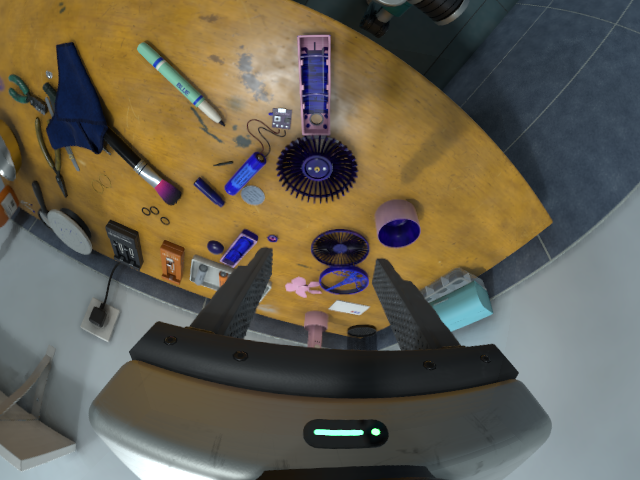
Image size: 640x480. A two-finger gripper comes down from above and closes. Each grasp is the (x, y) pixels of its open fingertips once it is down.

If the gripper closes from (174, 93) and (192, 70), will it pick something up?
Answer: Yes

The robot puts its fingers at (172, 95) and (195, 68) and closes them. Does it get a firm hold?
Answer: Yes

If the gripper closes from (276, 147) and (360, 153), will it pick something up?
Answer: Yes

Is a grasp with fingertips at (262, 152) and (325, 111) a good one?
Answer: No

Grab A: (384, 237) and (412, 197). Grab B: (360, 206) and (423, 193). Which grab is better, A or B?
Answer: A

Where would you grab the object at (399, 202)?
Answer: [[367, 224], [424, 212]]

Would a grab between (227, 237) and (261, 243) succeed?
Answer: Yes

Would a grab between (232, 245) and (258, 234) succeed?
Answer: No

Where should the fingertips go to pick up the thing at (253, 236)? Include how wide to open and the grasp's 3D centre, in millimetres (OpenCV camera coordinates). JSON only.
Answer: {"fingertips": [[224, 240], [251, 254]], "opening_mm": 50, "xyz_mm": [-133, 12, 392]}

